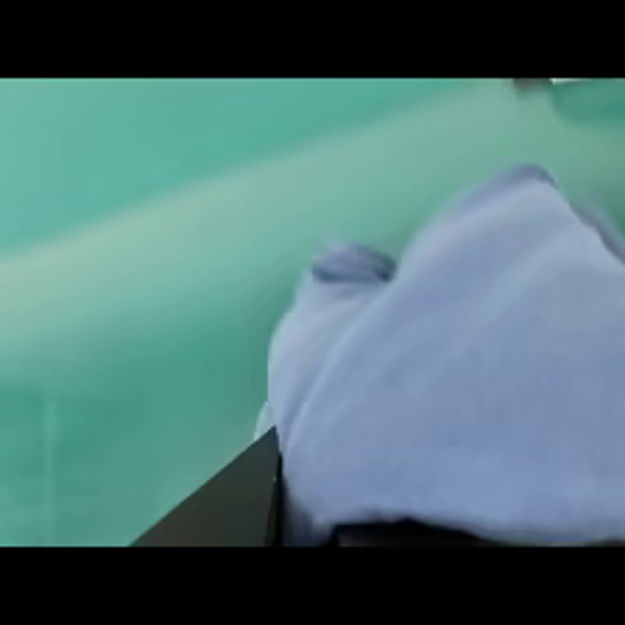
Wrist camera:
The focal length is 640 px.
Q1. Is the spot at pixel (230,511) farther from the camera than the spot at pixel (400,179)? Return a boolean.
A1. False

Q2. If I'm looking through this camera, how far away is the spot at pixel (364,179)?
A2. Somewhere near 563 mm.

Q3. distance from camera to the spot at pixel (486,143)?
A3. Roughly 535 mm from the viewpoint.

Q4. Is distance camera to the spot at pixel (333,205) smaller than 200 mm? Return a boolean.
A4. False

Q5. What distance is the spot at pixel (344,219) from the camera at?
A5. 558 mm.

